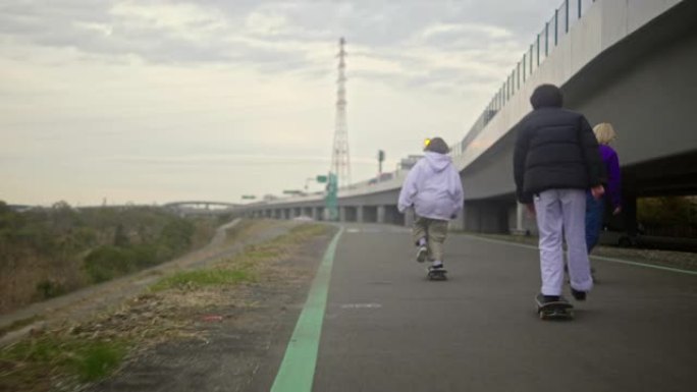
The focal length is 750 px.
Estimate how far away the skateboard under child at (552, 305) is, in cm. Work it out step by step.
Endpoints: (536, 307), (573, 307)
True span ≈ 30.2 cm
Apparent span = 573 - 536 = 37 px
Distance from the camera = focal length * true span / apparent span = 750 * 30.2 / 37 = 612.2 cm
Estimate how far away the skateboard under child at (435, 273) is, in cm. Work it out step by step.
Endpoints: (426, 274), (447, 275)
True span ≈ 25.5 cm
Apparent span = sqrt((447 - 426)^2 + (275 - 274)^2) = 21 px
Distance from the camera = focal length * true span / apparent span = 750 * 25.5 / 21 = 910.7 cm
